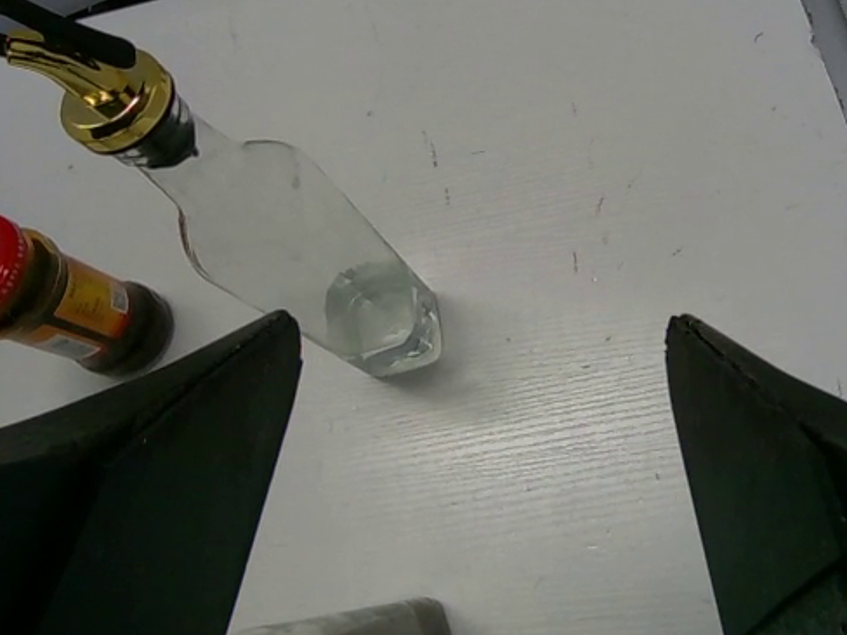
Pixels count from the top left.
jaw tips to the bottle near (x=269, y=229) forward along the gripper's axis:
4 inches
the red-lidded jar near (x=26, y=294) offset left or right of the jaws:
Left 10 inches
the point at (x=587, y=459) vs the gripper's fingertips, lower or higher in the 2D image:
Lower
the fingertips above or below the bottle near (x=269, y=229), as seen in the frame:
Below
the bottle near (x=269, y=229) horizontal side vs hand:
Left
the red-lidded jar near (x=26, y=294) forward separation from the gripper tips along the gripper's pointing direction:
5 inches
